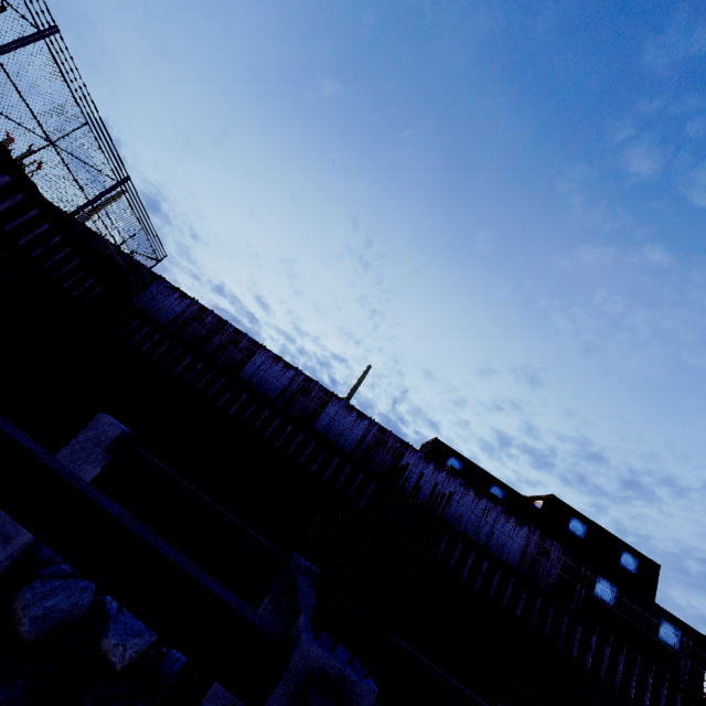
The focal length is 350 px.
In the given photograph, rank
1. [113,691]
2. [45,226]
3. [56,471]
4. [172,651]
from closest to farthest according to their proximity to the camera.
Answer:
1. [56,471]
2. [113,691]
3. [172,651]
4. [45,226]

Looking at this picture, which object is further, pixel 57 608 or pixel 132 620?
pixel 132 620

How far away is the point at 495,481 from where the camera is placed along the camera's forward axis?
20500mm

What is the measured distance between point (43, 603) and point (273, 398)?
31.3 ft

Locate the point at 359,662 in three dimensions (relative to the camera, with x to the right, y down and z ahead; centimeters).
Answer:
(5, 239, 273)

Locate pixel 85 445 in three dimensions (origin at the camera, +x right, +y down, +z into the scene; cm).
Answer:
(-541, 186, 714)

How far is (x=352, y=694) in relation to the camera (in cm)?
237

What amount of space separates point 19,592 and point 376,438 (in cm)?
1147

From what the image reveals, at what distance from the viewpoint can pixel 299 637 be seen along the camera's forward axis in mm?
2588

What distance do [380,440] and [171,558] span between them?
43.2 ft

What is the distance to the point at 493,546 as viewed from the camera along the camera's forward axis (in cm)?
1437

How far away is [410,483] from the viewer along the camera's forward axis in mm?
14828

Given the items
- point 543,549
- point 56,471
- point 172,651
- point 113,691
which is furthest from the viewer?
point 543,549

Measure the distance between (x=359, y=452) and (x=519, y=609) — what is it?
743 centimetres

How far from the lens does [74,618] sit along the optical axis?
22.1 feet

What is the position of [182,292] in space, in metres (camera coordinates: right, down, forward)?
(-8.04, -2.84, 16.66)

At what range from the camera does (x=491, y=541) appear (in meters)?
14.4

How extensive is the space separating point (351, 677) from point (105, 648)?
6.91 metres

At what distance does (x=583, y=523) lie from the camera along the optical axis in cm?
1786

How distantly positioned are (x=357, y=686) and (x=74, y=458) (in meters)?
7.24

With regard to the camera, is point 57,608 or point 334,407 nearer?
point 57,608

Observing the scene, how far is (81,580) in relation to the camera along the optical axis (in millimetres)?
7012
